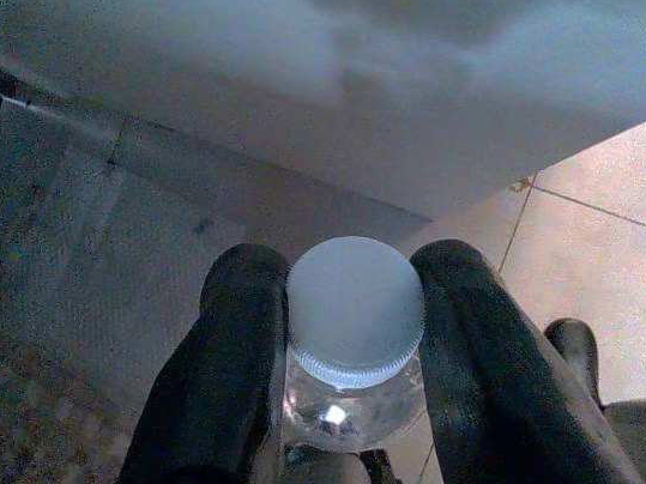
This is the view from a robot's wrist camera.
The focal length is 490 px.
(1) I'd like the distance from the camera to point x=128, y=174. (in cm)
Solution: The depth is 71.5 centimetres.
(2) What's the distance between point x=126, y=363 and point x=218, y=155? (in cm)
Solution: Roughly 33.2 centimetres.
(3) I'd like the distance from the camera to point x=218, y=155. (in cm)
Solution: Looks like 70.0 centimetres.
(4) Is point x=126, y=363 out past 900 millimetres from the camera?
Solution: no
